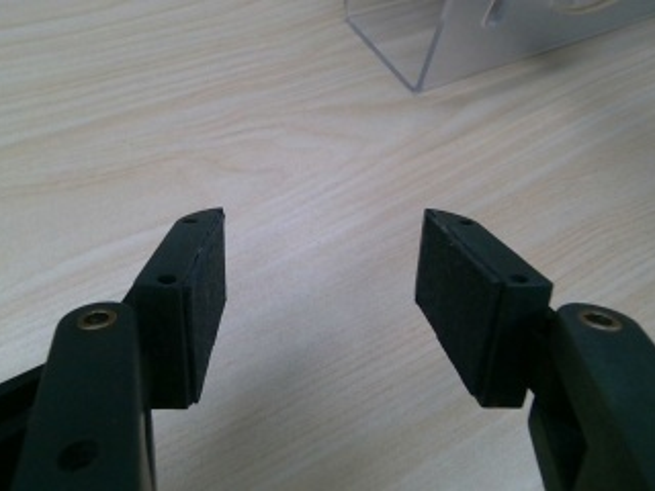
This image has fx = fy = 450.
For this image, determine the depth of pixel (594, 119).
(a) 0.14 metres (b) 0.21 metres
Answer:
b
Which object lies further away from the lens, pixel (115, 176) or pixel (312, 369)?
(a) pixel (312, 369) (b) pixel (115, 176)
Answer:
b
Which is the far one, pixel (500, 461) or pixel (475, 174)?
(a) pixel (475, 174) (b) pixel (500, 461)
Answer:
a
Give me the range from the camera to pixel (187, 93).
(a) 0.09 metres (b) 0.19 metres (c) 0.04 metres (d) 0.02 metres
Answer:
b
